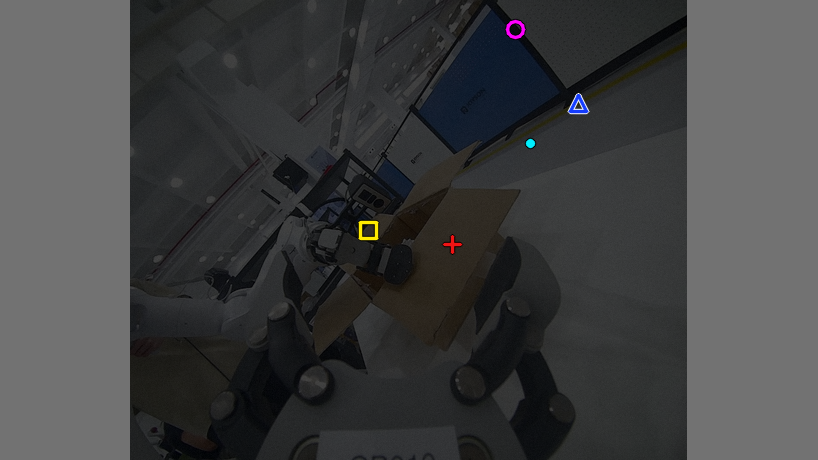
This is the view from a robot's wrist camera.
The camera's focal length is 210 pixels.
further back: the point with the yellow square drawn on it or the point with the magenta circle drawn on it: The point with the magenta circle drawn on it
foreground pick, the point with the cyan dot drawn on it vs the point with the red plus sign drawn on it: The point with the red plus sign drawn on it
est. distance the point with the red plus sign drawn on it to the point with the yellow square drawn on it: 47.7 cm
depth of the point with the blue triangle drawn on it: 169.1 cm
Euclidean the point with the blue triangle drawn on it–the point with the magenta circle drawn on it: 83.1 cm
